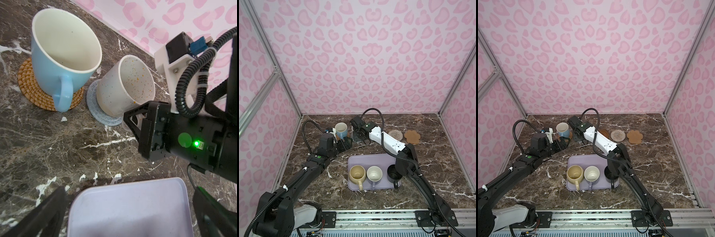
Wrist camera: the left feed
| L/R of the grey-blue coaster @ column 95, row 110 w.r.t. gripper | left |
